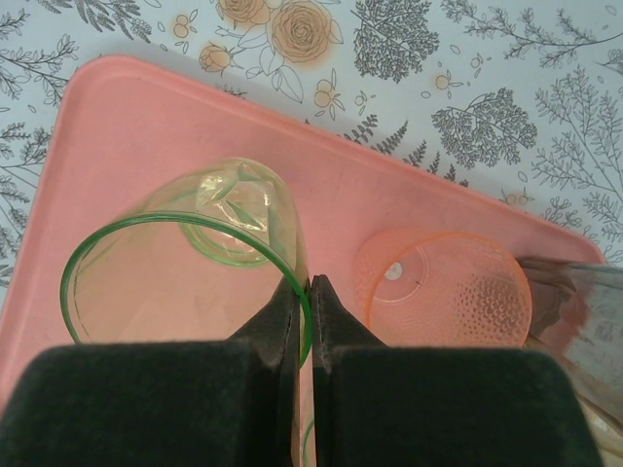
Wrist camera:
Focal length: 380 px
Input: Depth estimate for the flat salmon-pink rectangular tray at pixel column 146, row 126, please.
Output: 24.1 cm.
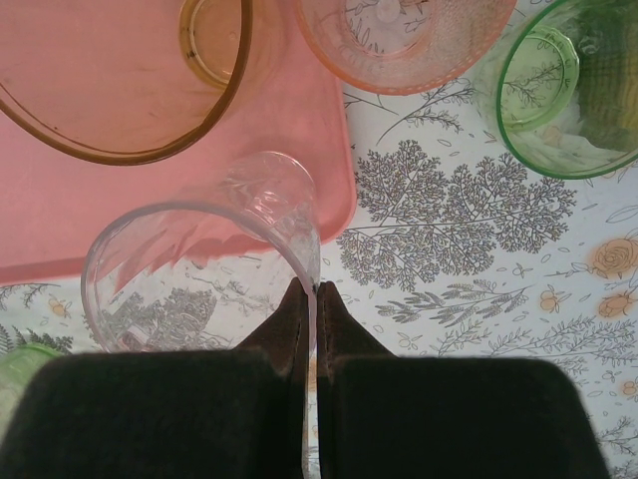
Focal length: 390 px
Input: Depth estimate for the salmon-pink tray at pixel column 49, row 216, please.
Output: 28.3 cm.
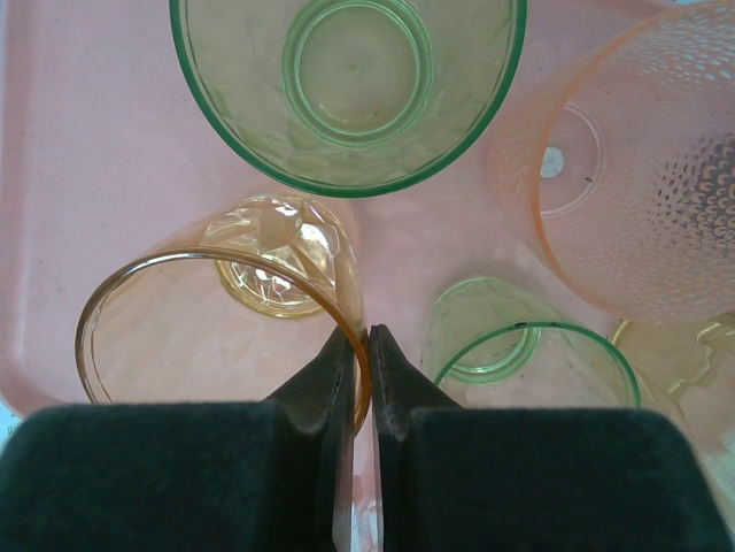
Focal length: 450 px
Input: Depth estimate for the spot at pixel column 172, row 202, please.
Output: 20.8 cm.
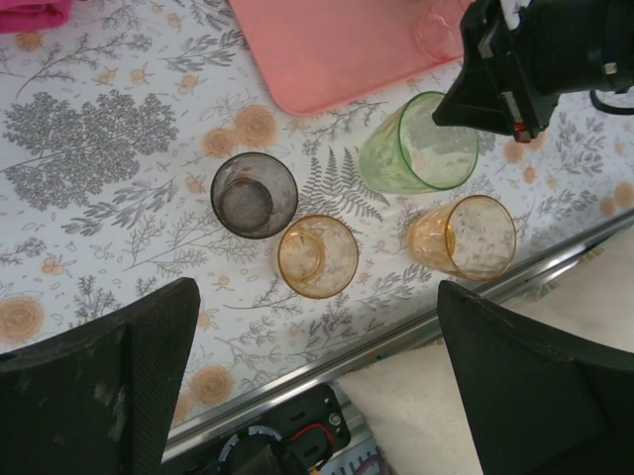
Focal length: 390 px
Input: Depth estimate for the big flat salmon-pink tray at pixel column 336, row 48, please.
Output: 43.1 cm.
